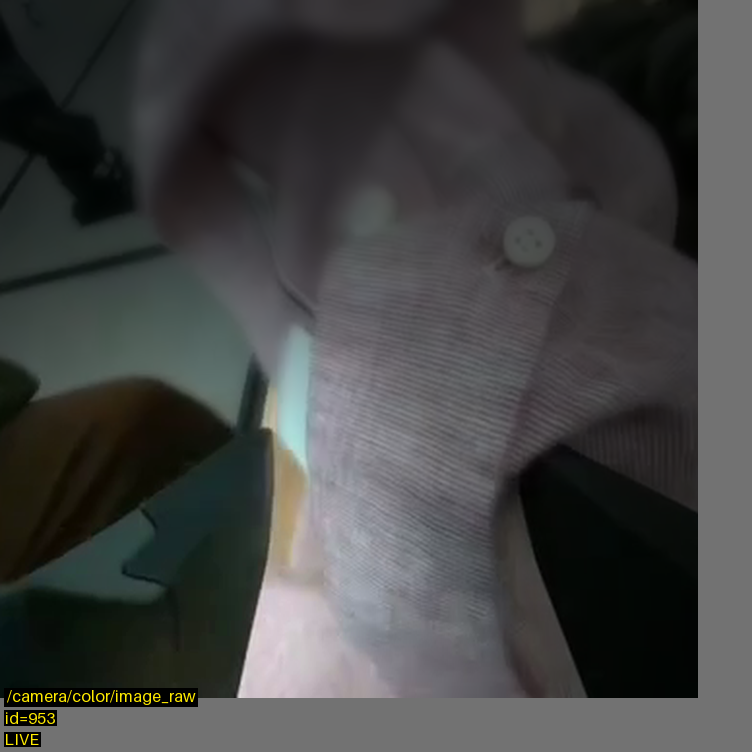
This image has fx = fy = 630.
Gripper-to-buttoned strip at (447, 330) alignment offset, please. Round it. 0.01 meters to the right and 0.02 meters up in the gripper frame.
